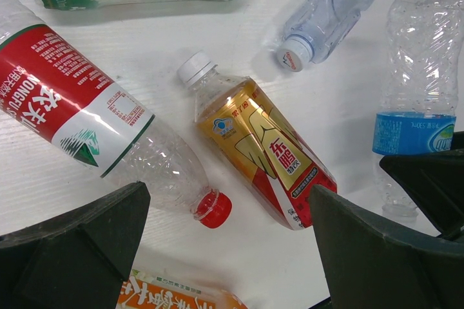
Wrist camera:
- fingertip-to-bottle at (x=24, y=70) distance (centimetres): 14
